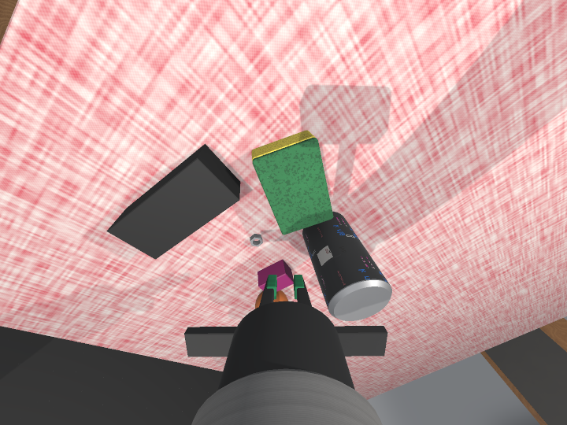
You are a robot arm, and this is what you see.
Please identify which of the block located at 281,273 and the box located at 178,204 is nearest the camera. The nearer one is the box.
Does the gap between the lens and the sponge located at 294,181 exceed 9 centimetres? Yes.
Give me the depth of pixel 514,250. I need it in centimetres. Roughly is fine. It's roughly 41 centimetres from the lens.
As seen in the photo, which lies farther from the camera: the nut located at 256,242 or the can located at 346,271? My answer is the nut.
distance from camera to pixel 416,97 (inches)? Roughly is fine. That's 9 inches.
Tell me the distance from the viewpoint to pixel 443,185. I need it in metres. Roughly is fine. 0.29 metres from the camera.
